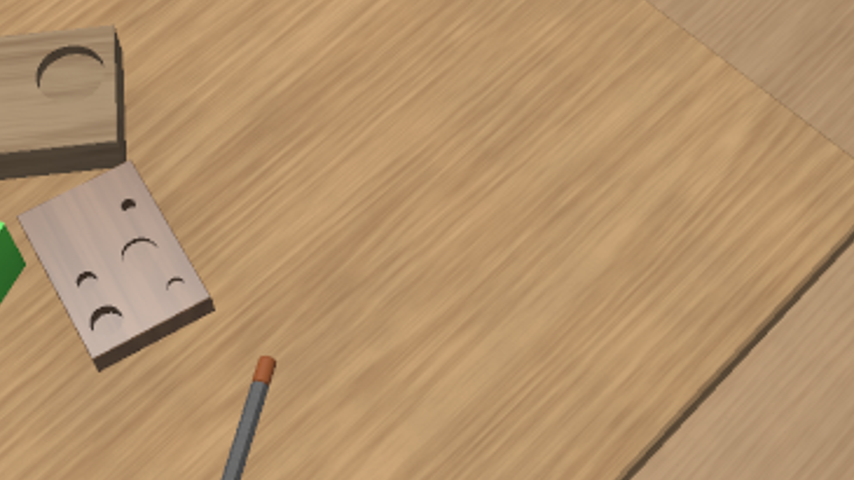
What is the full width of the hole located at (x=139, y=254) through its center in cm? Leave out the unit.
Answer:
1.7
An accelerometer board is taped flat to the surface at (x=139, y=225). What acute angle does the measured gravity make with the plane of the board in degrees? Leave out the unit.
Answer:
89
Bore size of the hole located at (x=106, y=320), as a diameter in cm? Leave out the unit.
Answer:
1.5
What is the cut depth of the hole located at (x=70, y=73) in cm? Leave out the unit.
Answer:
0.8
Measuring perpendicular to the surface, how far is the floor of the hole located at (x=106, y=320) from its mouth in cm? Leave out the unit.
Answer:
0.8
